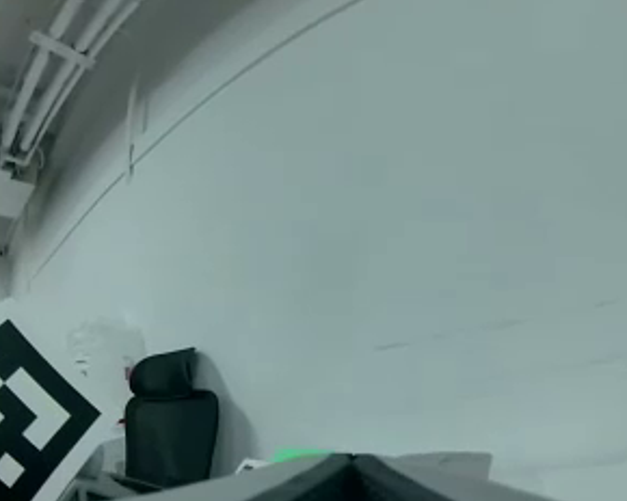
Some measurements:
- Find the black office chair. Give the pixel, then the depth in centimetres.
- (174,426), 94.1 cm
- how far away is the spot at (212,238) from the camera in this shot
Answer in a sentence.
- It's about 113.5 cm away.
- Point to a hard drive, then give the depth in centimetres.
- I can't spot any hard drive.
